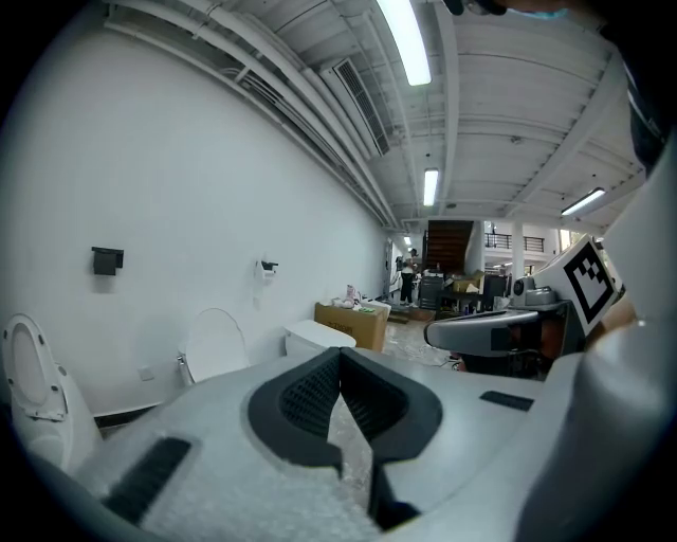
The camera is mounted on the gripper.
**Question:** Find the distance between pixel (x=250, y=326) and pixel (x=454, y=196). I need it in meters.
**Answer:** 4.14

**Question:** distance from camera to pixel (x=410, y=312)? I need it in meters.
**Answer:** 3.61

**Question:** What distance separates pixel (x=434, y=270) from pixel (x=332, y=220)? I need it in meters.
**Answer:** 3.67

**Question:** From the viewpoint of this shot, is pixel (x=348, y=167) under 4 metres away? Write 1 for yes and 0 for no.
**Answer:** 1

